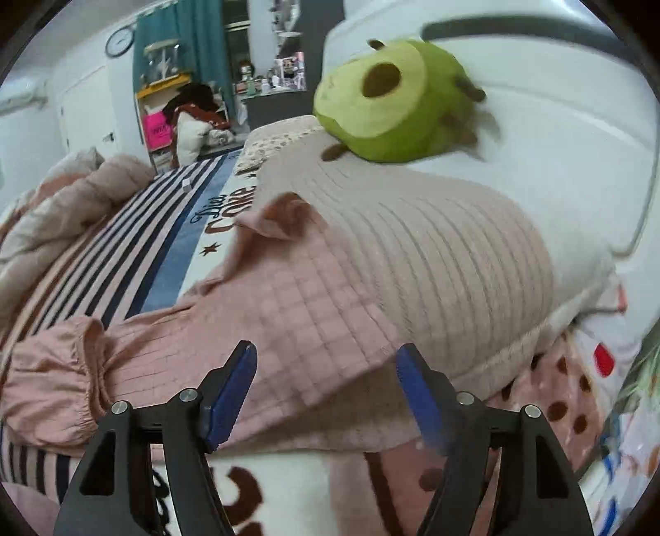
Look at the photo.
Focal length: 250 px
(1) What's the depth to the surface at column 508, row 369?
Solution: Approximately 14.8 centimeters
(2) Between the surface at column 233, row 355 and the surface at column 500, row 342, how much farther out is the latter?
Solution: Approximately 4.9 centimeters
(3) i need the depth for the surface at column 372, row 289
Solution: Approximately 15.7 centimeters
